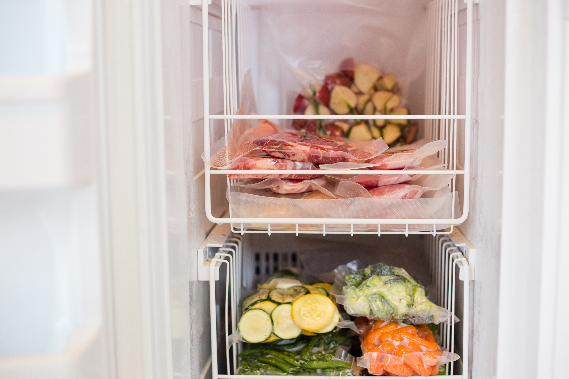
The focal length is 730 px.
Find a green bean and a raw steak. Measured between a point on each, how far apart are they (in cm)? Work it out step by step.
Green bean: pixel (326, 364), depth ≈ 101.6 cm
Raw steak: pixel (307, 147), depth ≈ 97.7 cm
Gap across the image ≈ 29.9 cm
Depth gap = 101.6 - 97.7 = 3.9 cm
Straight-line distance = √(gap across the image² + depth gap²) = √(29.9² + 3.9²) = 30.2 cm
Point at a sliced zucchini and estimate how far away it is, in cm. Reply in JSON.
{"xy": [313, 311], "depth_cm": 101.6}
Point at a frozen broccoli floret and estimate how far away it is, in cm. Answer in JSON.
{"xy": [397, 292], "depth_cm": 102.0}
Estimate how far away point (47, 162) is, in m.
0.731
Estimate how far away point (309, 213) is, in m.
0.984
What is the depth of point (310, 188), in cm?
101.0
